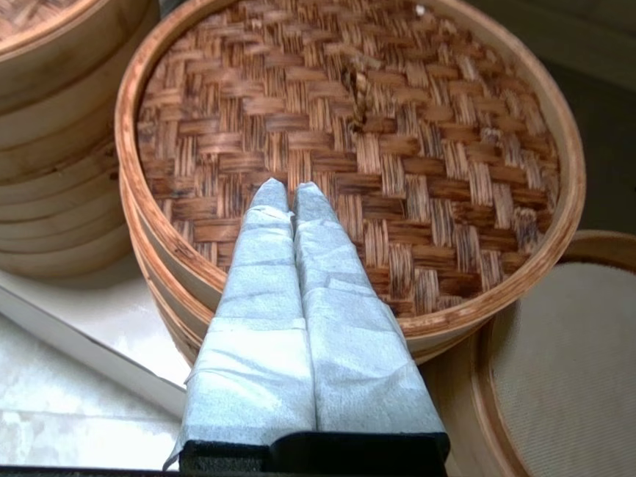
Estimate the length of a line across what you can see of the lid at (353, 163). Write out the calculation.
True size ≈ 26.1 cm
Edges: (120, 162), (584, 165)
Size in pixels = √((584 − 120)² + (165 − 162)²) = 464 px
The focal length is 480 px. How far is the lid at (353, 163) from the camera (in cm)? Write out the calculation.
Depth = focal length × true size / size in pixels = 480 × 26.1 / 464 = 27.0 cm
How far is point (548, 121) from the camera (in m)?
0.293
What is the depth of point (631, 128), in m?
0.589
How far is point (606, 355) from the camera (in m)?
0.386
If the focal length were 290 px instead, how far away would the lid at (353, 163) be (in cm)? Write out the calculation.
Depth = focal length × true size / size in pixels = 290 × 26.1 / 464 = 16.3 cm
